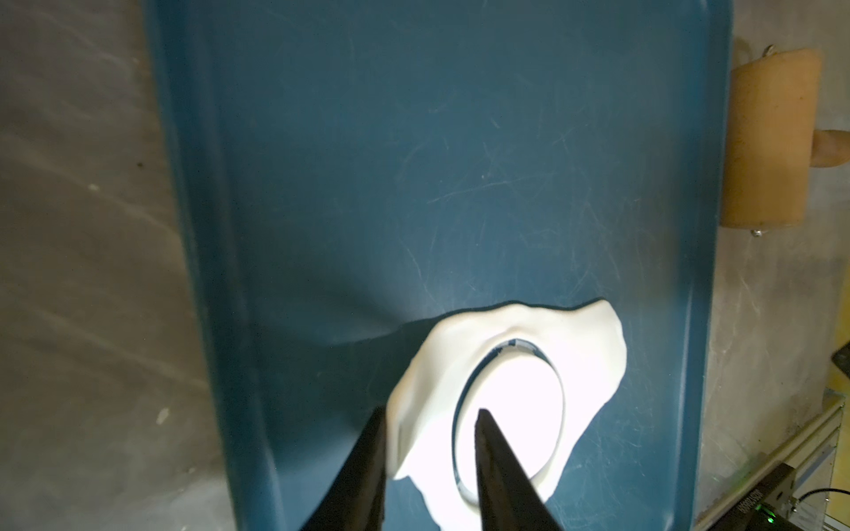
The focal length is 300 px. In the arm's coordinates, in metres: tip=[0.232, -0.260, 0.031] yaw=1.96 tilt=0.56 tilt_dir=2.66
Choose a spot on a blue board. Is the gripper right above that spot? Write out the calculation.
Blue board: pixel (438, 157)
Spot straight below the gripper: (405, 392)
Error right in the picture ~ 0.016 m
Error up in the picture ~ 0.083 m
Picture right, in the arm's axes = (cos(yaw), sin(yaw)) = (cos(1.96), sin(1.96)) = (-0.379, 0.925)
Picture up, in the arm's axes = (-sin(yaw), cos(yaw)) = (-0.925, -0.379)
Move = error right * picture right + error up * picture up = 0.016 * (-0.379, 0.925) + 0.083 * (-0.925, -0.379) = (-0.083, -0.017) m
New position = tip + move = (0.232, -0.260) + (-0.083, -0.017) = (0.149, -0.277) m
Length of the move = sqrt((-0.083)**2 + (-0.017)**2) = 0.085 m
Lined up (within 0.02 m)? 0.085 >= 0.02, so no
